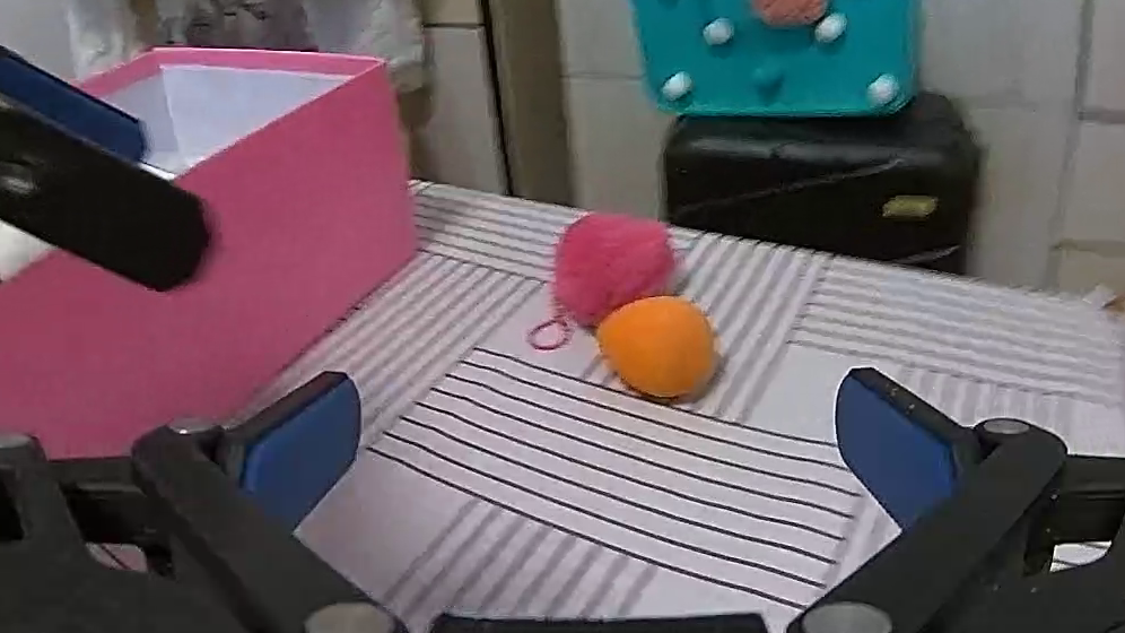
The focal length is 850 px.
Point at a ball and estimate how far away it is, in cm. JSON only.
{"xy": [656, 346], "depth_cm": 32.7}
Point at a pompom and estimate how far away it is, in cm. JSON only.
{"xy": [615, 263], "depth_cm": 37.4}
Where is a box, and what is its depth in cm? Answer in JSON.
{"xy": [157, 318], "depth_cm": 29.8}
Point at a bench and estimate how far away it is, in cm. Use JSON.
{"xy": [609, 499], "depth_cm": 29.0}
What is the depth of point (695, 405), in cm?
33.5
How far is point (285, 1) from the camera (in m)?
1.440
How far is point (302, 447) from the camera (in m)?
0.108
